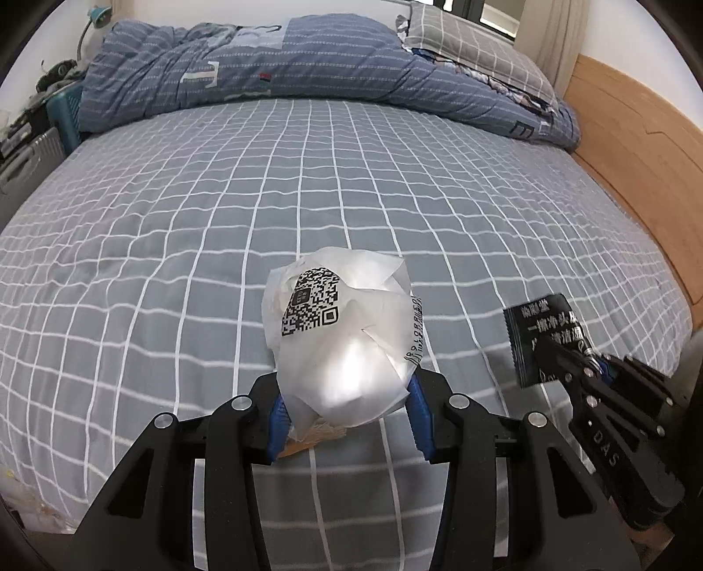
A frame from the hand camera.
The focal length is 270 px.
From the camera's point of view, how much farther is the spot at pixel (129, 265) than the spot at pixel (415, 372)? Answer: about 11.8 cm
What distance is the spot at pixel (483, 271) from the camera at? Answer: about 26.7 cm
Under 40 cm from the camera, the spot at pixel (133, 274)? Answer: yes
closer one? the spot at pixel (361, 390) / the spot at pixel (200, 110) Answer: the spot at pixel (361, 390)
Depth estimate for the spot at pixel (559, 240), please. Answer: about 34.5 cm
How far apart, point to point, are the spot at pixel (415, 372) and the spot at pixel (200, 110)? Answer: about 86.1 cm
